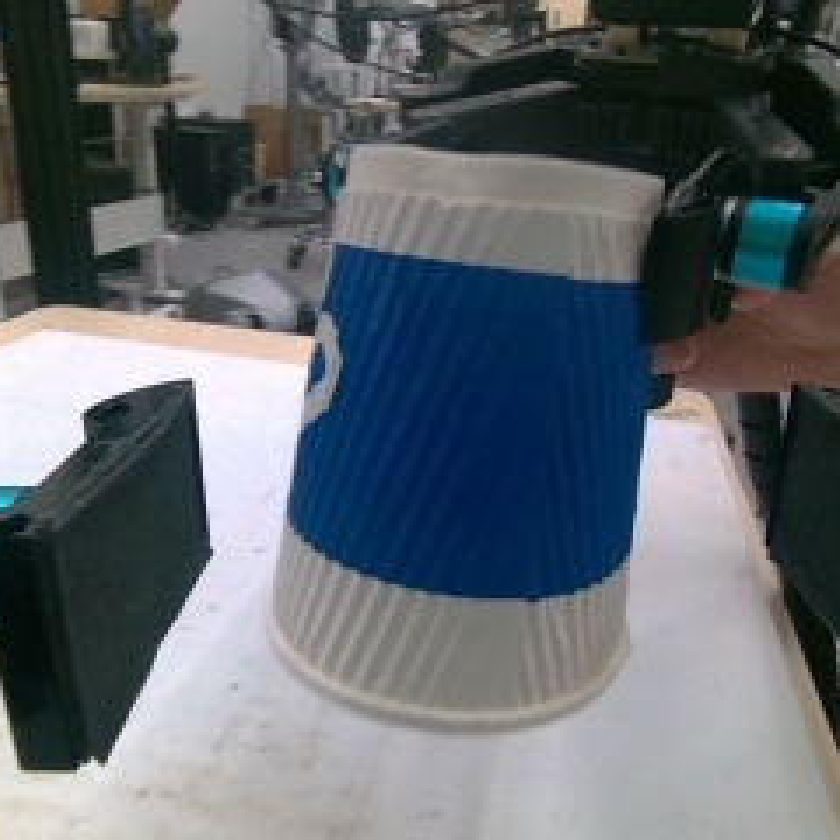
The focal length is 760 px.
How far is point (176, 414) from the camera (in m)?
0.094
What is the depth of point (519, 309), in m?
0.115
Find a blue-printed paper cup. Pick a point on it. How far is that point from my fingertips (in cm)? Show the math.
Where the fingertips would meet: pixel (485, 469), depth ≈ 11.4 cm
Blue-printed paper cup: pixel (449, 617), depth ≈ 12.6 cm
Ahead = object depth - fingertip depth = 12.6 - 11.4 = 1.2 cm
Right of the fingertips ≈ -0.5 cm
Down from the fingertips ≈ 2.5 cm
Straight-line distance = √(ahead² + right² + down²) = √(1.2² + (-0.5)² + 2.5²) = 2.8 cm
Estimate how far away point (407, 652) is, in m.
0.127
